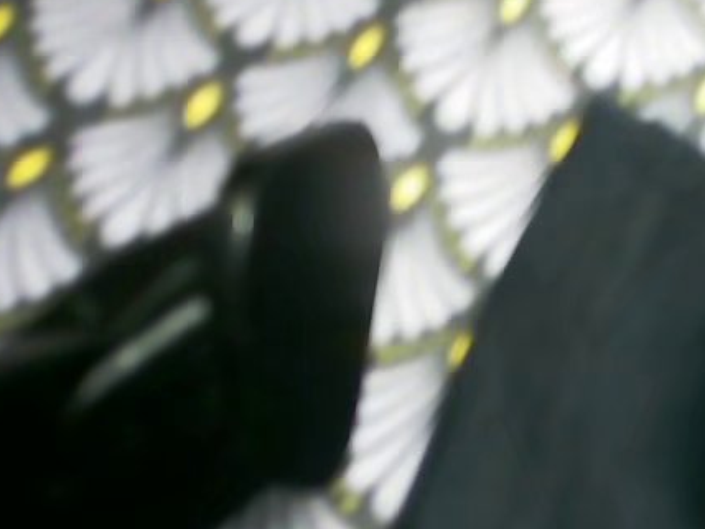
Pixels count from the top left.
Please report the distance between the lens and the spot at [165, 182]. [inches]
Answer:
~6.4 in.
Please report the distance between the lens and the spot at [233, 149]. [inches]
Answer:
~6.4 in.
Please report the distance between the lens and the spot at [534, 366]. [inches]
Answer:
~5.5 in.
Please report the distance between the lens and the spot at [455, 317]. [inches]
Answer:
~5.8 in.
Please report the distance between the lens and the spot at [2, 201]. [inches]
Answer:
~6.6 in.
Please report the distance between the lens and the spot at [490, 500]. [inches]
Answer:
~5.3 in.
